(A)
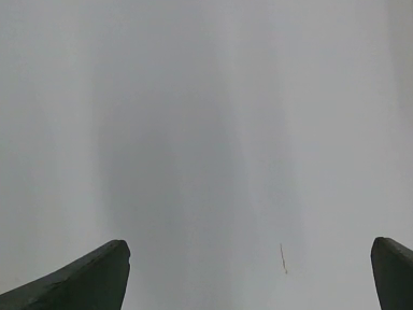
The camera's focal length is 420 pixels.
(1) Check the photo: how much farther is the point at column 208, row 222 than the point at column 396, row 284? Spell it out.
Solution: two hundred forty-five millimetres
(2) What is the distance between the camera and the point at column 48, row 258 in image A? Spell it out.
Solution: three hundred sixty-nine millimetres
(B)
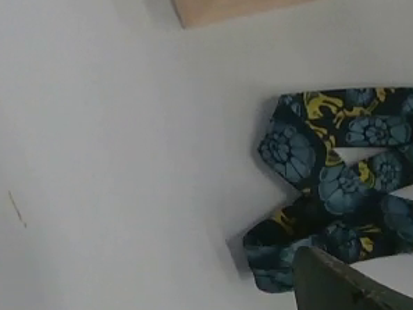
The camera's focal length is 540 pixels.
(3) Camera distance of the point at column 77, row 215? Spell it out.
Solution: three hundred fifty-three millimetres
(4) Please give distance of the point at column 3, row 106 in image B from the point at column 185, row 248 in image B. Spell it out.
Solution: one hundred fifty-eight millimetres
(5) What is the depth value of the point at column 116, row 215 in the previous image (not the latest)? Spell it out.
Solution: three hundred sixty-nine millimetres
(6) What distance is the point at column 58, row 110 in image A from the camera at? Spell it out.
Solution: three hundred ninety-two millimetres
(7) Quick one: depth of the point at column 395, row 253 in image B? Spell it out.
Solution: four hundred eight millimetres
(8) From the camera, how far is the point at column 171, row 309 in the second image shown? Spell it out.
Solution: three hundred sixty-five millimetres
